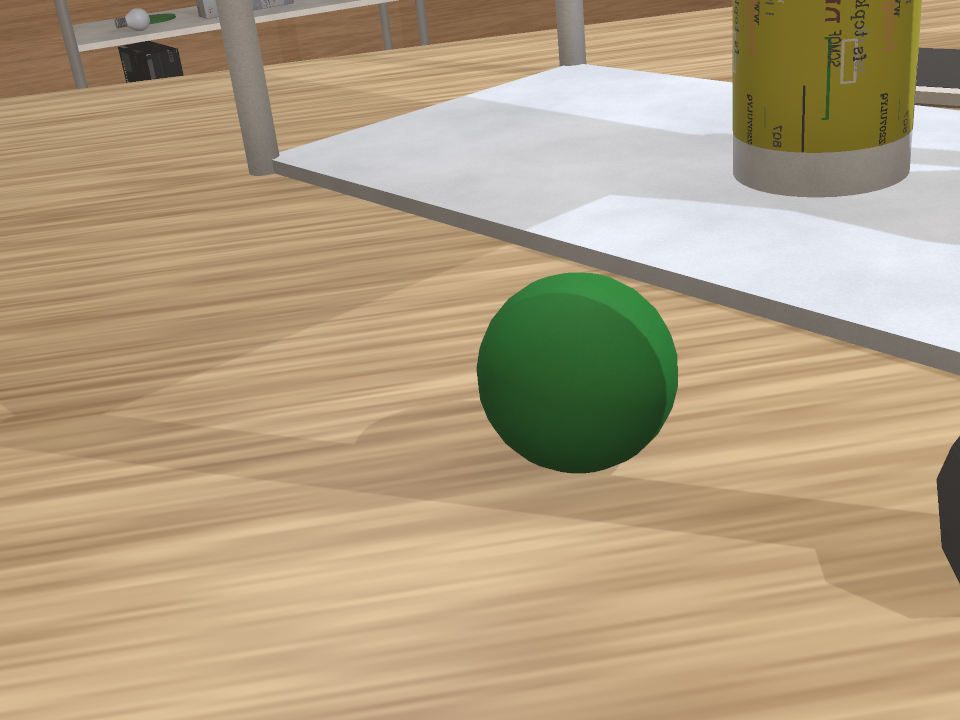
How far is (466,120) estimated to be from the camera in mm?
505

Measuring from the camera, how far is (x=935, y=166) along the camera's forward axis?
0.386 m

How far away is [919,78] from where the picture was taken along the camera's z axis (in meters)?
0.483

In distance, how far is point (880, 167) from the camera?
36.7 centimetres

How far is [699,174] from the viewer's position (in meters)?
0.404

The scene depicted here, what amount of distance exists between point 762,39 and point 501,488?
0.630ft

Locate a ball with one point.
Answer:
(577, 372)

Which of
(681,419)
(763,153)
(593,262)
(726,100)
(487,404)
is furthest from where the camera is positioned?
(726,100)

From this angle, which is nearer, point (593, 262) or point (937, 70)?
point (593, 262)

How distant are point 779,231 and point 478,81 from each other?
0.951 ft

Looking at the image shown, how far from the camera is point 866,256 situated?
1.058ft

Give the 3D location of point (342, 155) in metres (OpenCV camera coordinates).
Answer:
(-0.057, -0.085, 0.473)

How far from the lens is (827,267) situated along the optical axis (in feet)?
1.044

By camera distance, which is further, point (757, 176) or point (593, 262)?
point (757, 176)

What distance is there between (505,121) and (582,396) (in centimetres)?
29.7

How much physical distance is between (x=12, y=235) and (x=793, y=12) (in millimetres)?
298

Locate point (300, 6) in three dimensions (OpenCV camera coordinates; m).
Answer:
(-0.322, -0.634, 2.035)

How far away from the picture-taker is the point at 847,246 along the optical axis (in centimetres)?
33.0
